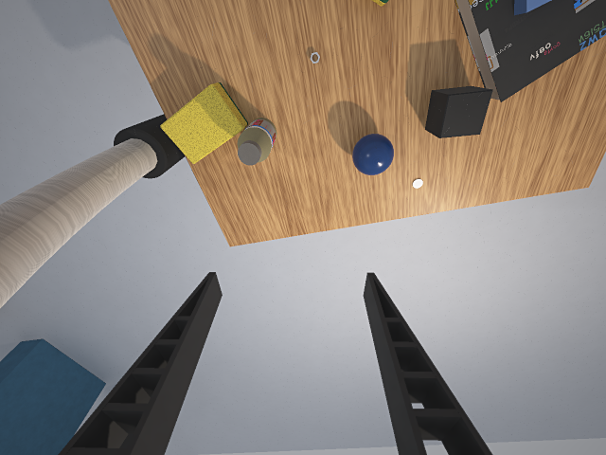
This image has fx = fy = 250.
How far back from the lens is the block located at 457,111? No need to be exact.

35 centimetres.

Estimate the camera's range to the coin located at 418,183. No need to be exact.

47 centimetres.

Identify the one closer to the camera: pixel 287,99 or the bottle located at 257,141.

The bottle located at 257,141.

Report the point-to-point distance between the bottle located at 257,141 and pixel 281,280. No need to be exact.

134 centimetres.

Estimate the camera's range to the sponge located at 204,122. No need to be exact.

38 centimetres.

